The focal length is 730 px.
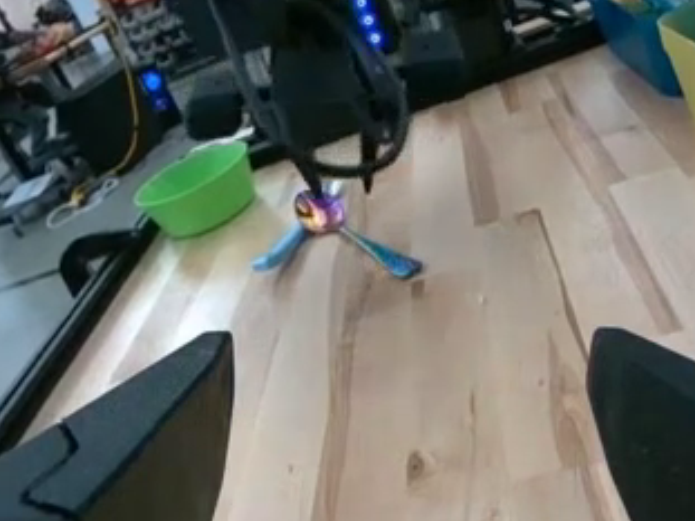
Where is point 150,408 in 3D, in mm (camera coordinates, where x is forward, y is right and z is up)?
(79, -21, -16)

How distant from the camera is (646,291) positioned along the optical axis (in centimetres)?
36.2

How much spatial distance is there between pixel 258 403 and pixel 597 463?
0.20 m

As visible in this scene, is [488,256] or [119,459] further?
[488,256]

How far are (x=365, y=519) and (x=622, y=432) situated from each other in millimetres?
233

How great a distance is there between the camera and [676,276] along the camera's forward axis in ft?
1.19

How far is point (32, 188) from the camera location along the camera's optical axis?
4.36 m

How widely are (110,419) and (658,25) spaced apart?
564 millimetres

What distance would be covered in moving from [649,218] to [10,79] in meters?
4.48

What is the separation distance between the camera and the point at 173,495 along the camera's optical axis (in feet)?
0.27

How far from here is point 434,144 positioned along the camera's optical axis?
2.157 feet

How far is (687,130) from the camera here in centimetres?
49.0

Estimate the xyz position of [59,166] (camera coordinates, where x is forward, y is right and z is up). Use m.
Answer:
(4.414, -1.770, 0.579)

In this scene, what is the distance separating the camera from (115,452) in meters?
0.07

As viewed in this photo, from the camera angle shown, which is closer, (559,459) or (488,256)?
(559,459)

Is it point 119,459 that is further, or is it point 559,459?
point 559,459

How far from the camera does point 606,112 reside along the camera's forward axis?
56.8cm

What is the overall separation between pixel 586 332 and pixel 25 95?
4.71 m

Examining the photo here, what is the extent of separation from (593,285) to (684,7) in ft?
0.81

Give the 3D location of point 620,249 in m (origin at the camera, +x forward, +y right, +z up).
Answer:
(0.402, 0.152, 0.006)

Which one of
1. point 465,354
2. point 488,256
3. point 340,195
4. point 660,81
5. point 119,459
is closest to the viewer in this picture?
point 119,459

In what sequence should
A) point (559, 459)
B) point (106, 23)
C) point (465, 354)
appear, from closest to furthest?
point (559, 459) < point (465, 354) < point (106, 23)

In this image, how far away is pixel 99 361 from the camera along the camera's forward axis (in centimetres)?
54.6
